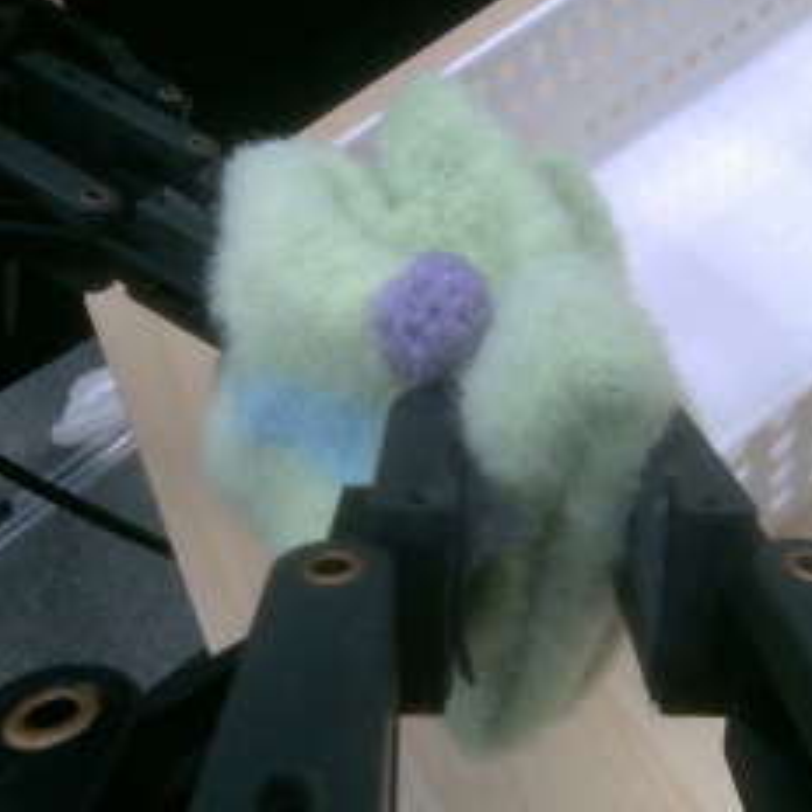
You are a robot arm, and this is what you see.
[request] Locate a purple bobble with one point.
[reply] <432, 316>
